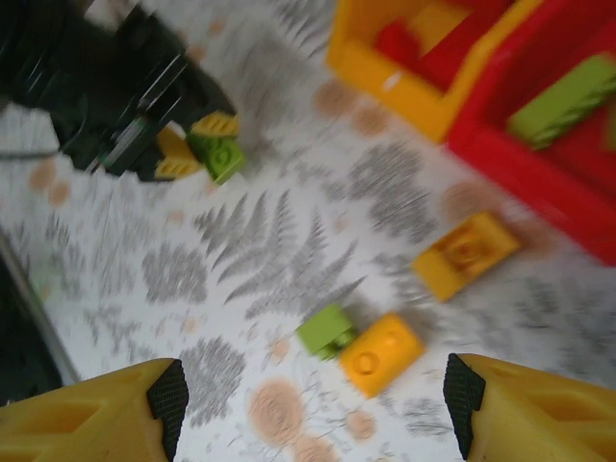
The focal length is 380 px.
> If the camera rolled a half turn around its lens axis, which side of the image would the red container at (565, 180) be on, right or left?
left
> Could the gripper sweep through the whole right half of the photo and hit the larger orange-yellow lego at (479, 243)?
yes
